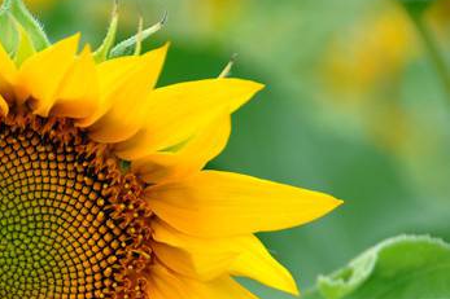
### Checking: how far is the brown disc floret from my camera right now, in centimeters?
68.6 cm

### What is the Euclidean distance between the brown disc floret at 12,241 and the yellow petal at 234,205, in centimeters?
8.8 cm

### Tell me the distance from the viewpoint to the yellow petal at 234,205. Give it in centimeters.
64.4 cm

### Along the viewing direction, how far away is pixel 275,218, in centimeters?
64.1 cm

### How far away does pixel 186,262 sit from the point where this was shot, in centimeters?
66.7 cm

### Is pixel 112,82 less than 120 cm out from the lens? Write 1 for yes and 0 for no.
1

### Guess how far pixel 237,265 is from the lens. Give it in centimeters.
63.9 cm

